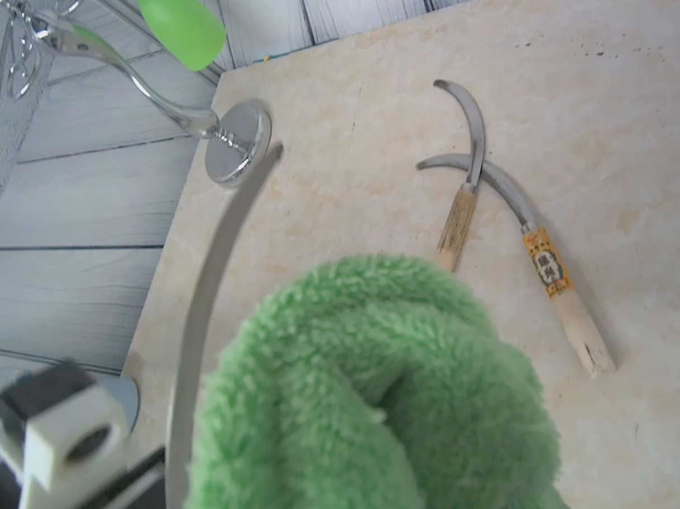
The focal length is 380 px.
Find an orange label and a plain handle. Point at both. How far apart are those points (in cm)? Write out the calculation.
Orange label: at (552, 272), depth ≈ 32.3 cm
Plain handle: at (582, 333), depth ≈ 29.9 cm
Offset in the image plane ≈ 4.5 cm
Depth offset = 32.3 - 29.9 = 2.4 cm
Total distance = √(offset in the image plane² + depth offset²) = √(4.5² + 2.4²) = 5.1 cm
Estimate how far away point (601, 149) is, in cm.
34.9
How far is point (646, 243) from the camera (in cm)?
31.1
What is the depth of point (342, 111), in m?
0.545
